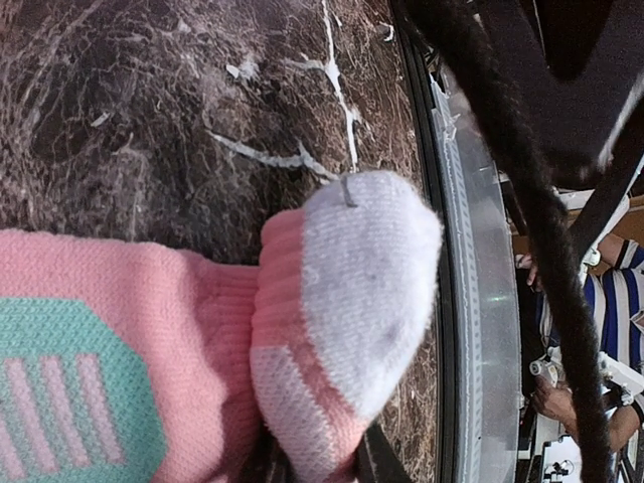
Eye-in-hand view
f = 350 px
Pixel [492, 179] has a depth from the camera of 23 inches.
Relative to the camera, pixel [299, 176] sits at a depth of 5 inches.
The image puts pixel [390, 19] at a depth of 12 inches.
Pixel [43, 147] and pixel [457, 310] differ in depth, and the closer of them is pixel [43, 147].
The range from the camera to pixel [395, 50] is 11 inches.
The distance from the camera to pixel [406, 415] is 7 inches.
